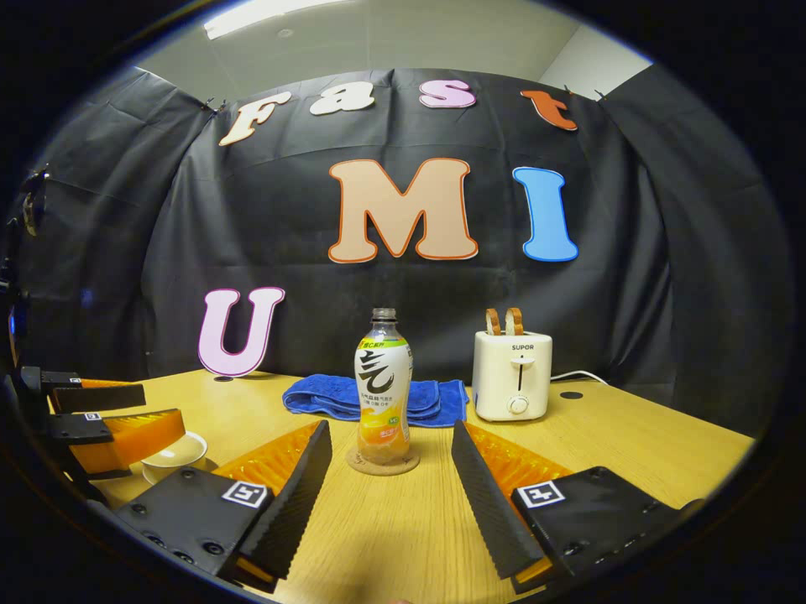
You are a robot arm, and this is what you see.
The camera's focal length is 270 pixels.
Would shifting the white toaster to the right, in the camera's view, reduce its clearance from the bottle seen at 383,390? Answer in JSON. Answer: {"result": "no"}
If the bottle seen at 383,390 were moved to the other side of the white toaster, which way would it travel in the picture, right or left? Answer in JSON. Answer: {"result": "right"}
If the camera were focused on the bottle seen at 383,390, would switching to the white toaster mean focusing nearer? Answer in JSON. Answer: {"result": "no"}
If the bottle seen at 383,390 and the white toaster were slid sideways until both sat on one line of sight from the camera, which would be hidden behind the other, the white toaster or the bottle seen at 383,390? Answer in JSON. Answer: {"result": "the white toaster"}
